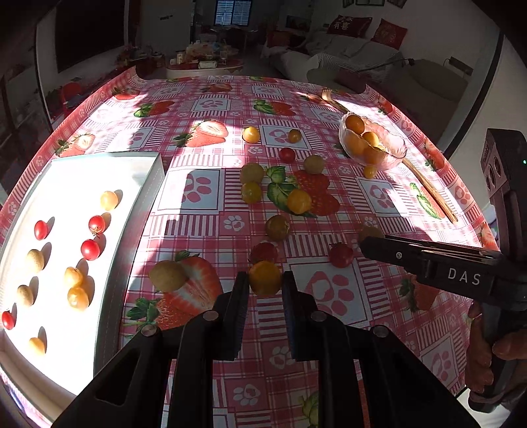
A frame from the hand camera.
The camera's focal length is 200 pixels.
The width across the orange fruit at (264, 275) works out to 1.9 cm.
From where the picture was taken, the orange fruit at (264, 275) is about 11.4 cm away.
